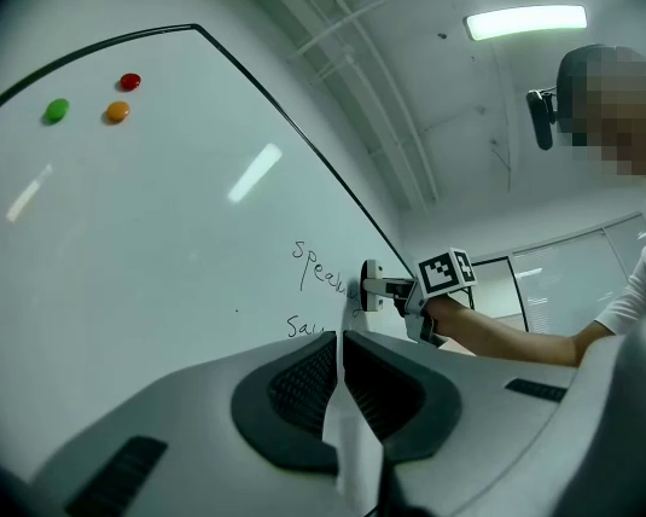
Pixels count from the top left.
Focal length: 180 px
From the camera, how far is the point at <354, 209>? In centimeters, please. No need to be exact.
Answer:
About 50cm from the camera.
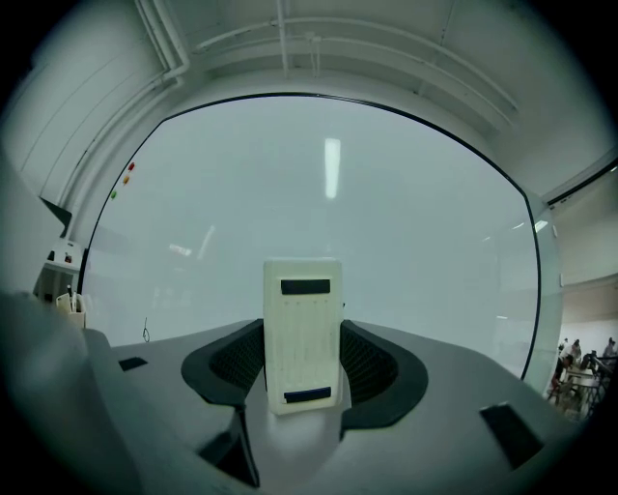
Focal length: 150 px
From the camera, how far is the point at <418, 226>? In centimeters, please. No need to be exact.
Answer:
About 14cm from the camera.
